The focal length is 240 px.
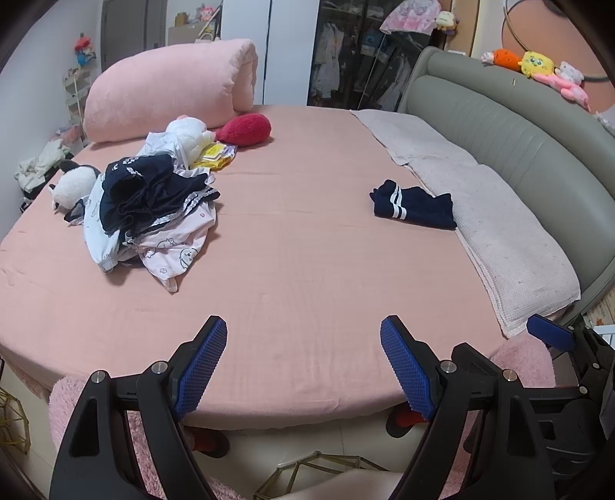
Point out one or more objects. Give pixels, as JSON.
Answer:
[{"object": "pillow", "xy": [511, 235]}]

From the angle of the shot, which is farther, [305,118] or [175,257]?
[305,118]

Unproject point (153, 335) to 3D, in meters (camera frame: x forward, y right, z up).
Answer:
(0.284, -0.219, -0.117)

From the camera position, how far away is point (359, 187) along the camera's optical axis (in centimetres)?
60.5

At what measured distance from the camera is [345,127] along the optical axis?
3.226 ft

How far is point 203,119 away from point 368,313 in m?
0.89

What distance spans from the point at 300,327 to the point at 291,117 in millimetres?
1028

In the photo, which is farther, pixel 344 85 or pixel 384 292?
pixel 344 85

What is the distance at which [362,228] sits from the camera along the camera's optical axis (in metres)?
0.49

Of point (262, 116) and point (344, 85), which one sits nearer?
point (262, 116)

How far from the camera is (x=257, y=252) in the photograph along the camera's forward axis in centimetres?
41.6

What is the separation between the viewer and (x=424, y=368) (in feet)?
0.23

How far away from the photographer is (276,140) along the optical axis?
2.543 ft

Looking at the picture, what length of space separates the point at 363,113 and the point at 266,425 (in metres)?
1.40

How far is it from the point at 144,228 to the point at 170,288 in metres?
0.12

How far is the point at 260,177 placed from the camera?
587mm

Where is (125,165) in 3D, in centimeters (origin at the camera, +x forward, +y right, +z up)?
(35.6, -35.8, 18.3)

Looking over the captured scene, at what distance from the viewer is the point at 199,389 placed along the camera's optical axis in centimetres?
7.5
